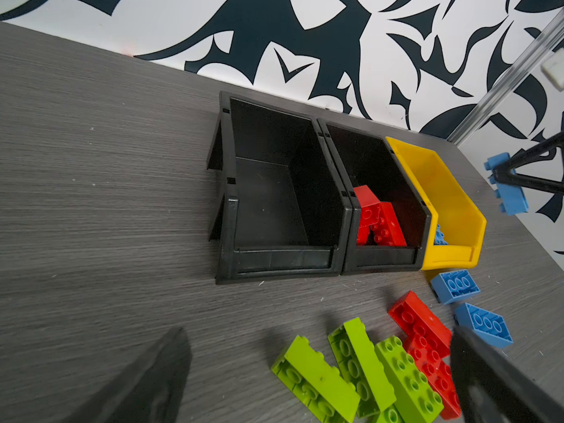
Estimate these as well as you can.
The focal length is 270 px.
Input: Which side of the bright yellow plastic bin seen at (456, 214) would you tap to send it toward the middle of the picture, left or right?
Output: right
Input: Would pulling the bright yellow plastic bin seen at (456, 214) to the left bring it closer to the centre of the photo?
Output: yes
Input: Would the blue studded rectangular plastic brick seen at (488, 325) mostly fit inside a crop of the image's right half?
Output: yes
